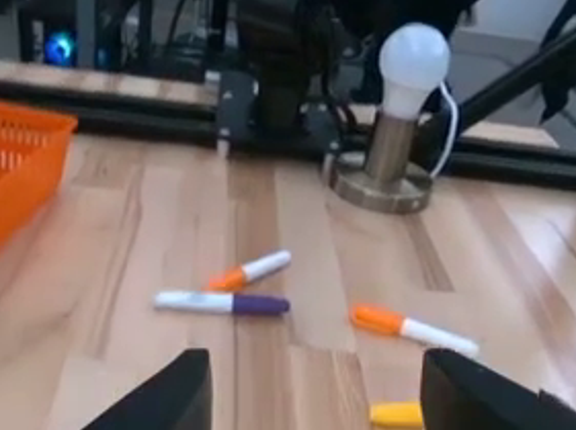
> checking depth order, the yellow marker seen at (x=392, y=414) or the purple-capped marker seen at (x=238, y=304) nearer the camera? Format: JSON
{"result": "yellow marker"}
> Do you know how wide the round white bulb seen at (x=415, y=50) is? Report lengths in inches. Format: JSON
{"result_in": 2.1}
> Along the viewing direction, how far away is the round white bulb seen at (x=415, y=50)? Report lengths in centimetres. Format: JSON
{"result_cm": 54.2}
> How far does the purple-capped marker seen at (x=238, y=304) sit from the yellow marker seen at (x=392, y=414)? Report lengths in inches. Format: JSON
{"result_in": 4.9}
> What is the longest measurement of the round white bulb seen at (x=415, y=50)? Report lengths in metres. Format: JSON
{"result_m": 0.077}
